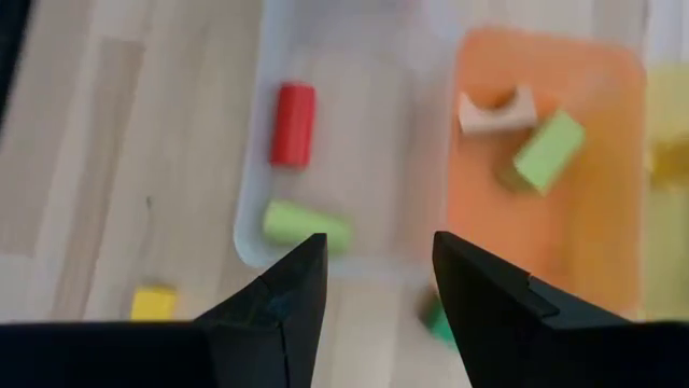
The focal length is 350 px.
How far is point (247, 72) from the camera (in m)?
0.283
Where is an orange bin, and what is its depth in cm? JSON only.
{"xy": [565, 235], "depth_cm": 28.2}
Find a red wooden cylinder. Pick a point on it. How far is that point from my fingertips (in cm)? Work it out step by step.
Where the fingertips would meet: at (377, 254), depth ~ 10.9 cm
Red wooden cylinder: at (291, 152), depth ~ 25.1 cm
Ahead = object depth - fingertip depth = 25.1 - 10.9 = 14.2 cm
Right of the fingertips ~ -4.8 cm
Down from the fingertips ~ -4.9 cm
Total distance = sqrt(ahead**2 + right**2 + down**2) = sqrt(14.2**2 + (-4.8)**2 + (-4.9)**2) = 15.8 cm
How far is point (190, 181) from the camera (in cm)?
27.1
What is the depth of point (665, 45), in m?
0.313
